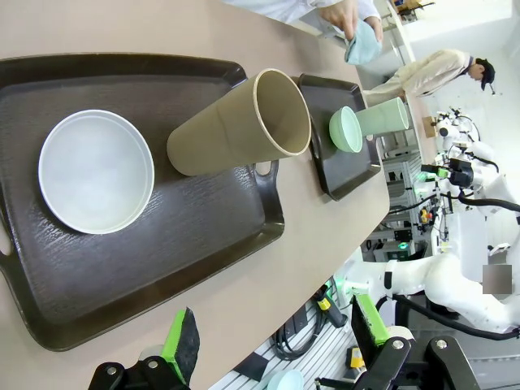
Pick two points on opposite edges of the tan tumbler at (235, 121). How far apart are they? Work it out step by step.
Physical size: about 7.9 cm
Endpoints: (229, 91), (244, 164)
Apparent size = sqrt((244 - 229)^2 + (164 - 91)^2) = 75 px
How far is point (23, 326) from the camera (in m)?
0.203
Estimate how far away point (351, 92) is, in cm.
89.7
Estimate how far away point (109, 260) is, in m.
0.296
